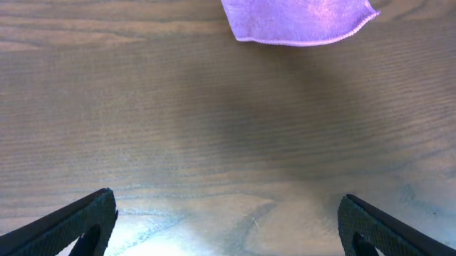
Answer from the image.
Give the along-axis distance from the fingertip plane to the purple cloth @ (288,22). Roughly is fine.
Approx. 7 in

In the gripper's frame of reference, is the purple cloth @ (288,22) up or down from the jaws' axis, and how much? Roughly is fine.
Up 3 in

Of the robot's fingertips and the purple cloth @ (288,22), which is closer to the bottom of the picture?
The robot's fingertips

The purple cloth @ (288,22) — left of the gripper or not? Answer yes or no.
No

